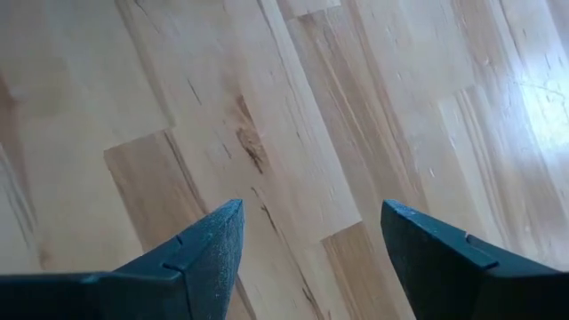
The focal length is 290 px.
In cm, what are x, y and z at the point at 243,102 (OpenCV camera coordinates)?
(-2.9, -3.7, 18.3)

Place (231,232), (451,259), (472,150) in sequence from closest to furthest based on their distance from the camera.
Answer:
(451,259) < (231,232) < (472,150)

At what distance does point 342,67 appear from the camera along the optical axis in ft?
0.650

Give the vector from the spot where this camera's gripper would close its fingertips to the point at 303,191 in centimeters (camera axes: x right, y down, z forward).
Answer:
(0.0, 0.1, 7.9)

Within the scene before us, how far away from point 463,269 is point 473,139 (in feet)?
0.621

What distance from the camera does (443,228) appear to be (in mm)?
80

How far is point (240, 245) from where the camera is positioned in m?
0.100

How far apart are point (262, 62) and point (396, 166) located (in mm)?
116

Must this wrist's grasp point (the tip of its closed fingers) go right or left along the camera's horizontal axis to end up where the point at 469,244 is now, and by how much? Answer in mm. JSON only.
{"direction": "right", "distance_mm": 34}

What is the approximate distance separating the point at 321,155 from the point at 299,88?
0.153 feet

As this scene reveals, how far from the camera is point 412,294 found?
8.6 cm

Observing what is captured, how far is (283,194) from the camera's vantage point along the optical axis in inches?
7.31

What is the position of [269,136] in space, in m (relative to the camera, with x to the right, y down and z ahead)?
(-0.012, -0.016, 0.185)

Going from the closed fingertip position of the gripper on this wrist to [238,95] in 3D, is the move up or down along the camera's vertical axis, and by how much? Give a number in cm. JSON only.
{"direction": "up", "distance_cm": 6.0}

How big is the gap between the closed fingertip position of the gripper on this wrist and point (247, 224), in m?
0.082

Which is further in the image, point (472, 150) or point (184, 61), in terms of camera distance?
point (472, 150)

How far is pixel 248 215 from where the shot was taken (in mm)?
180

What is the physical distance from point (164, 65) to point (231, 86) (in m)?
0.042

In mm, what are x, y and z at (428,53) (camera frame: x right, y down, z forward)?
(105, -80, 213)

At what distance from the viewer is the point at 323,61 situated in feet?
0.641

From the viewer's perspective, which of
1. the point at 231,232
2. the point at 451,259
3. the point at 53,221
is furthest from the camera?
the point at 53,221

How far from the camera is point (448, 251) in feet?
0.224

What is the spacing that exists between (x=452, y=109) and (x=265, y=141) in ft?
0.473

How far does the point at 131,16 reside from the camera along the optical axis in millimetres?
171

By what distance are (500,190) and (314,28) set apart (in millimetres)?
187

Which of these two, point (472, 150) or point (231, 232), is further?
point (472, 150)

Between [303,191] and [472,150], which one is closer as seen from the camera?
[303,191]
